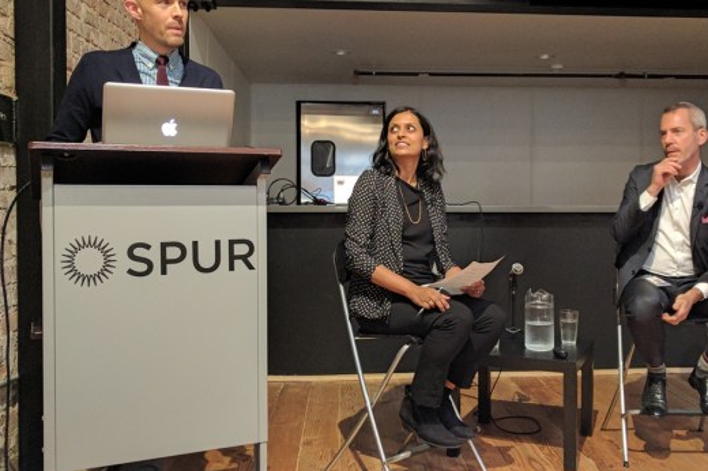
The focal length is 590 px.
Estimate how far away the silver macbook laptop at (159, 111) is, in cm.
130.7
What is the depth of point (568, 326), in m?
2.719
